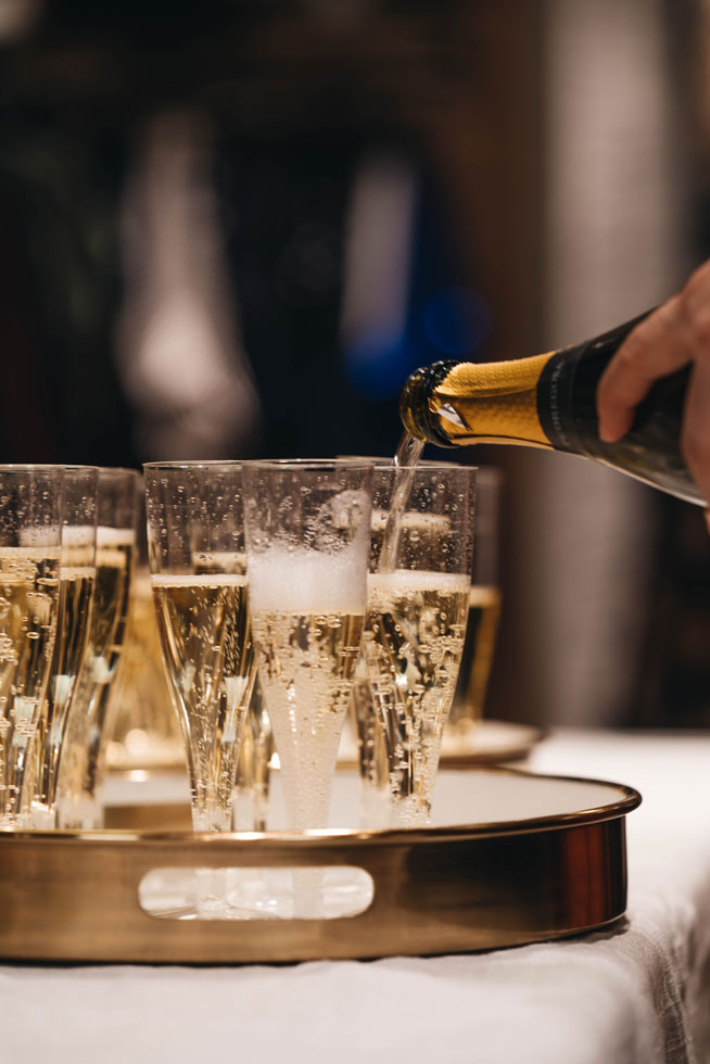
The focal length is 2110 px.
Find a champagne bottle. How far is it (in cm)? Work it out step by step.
Location: (552, 410)
Edges: (404, 387), (680, 430)
Size in the image = √((680 − 404)² + (430 − 387)²) = 279 px
Actual size ≈ 10.9 cm
Depth = focal length × actual size ÷ size in the image = 2110 × 10.9 ÷ 279 = 82.4 cm
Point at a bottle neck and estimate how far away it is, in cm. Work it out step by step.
Location: (476, 403)
Edges: (401, 406), (536, 401)
Size in the image = √((536 − 401)² + (406 − 401)²) = 135 px
Actual size ≈ 5.5 cm
Depth = focal length × actual size ÷ size in the image = 2110 × 5.5 ÷ 135 = 86.0 cm
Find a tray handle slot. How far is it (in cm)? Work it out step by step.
Location: (255, 893)
Edges: (138, 893), (372, 890)
Size in the image = √((372 − 138)² + (893 − 890)²) = 234 px
Actual size ≈ 8.9 cm
Depth = focal length × actual size ÷ size in the image = 2110 × 8.9 ÷ 234 = 80.3 cm
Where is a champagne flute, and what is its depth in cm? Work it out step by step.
Location: (306, 620)
Edges: (306, 460), (306, 913)
Size in the image = 913 − 460 = 453 px
Actual size ≈ 16.2 cm
Depth = focal length × actual size ÷ size in the image = 2110 × 16.2 ÷ 453 = 75.5 cm
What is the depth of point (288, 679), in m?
0.767
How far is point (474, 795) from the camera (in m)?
0.899
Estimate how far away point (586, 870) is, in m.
0.739
